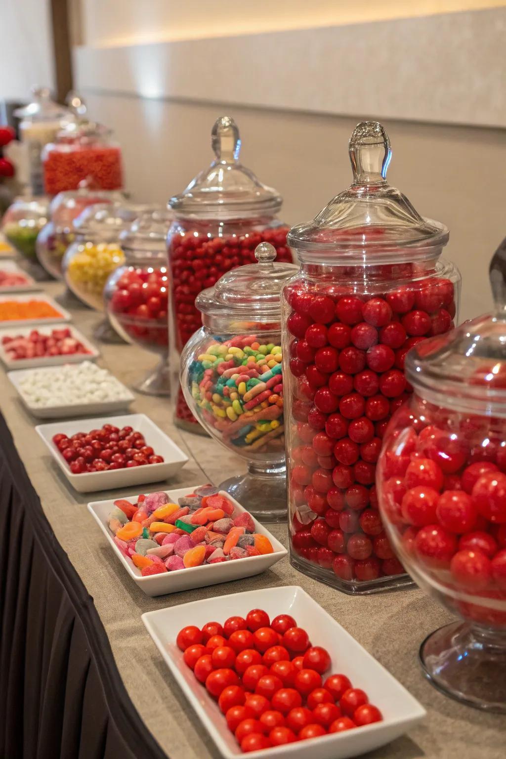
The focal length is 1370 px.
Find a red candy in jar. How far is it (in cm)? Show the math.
Location: (355, 361)
Edges: (332, 581), (381, 130)
Size in pixels = sqrt((381 - 332)^2 + (581 - 130)^2) = 454 px
Actual size: about 36.4 cm
Depth = focal length * actual size / size in pixels = 1370 * 36.4 / 454 = 109.8 cm
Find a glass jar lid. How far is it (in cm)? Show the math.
Location: (368, 212)
Edges: (356, 261), (383, 127)
Size in pixels = sqrt((383 - 356)^2 + (261 - 127)^2) = 137 px
Actual size: about 11.0 cm
Depth = focal length * actual size / size in pixels = 1370 * 11.0 / 137 = 110.0 cm
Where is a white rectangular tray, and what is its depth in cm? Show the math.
Location: (191, 573)
Edges: (110, 546), (282, 558)
Size in pixels = sqrt((282 - 110)^2 + (558 - 546)^2) = 172 px
Actual size: about 14.1 cm
Depth = focal length * actual size / size in pixels = 1370 * 14.1 / 172 = 112.3 cm
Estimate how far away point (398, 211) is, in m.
1.120
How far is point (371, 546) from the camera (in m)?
1.113
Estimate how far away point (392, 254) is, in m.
1.084
